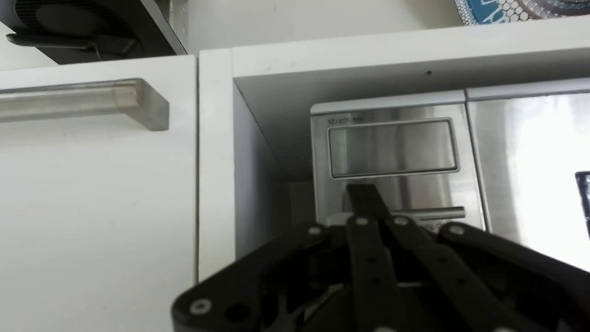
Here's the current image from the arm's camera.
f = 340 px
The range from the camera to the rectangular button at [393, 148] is 0.186 m.
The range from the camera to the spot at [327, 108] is 0.193 m.
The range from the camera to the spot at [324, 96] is 0.216 m.
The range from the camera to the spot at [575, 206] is 0.173 m.
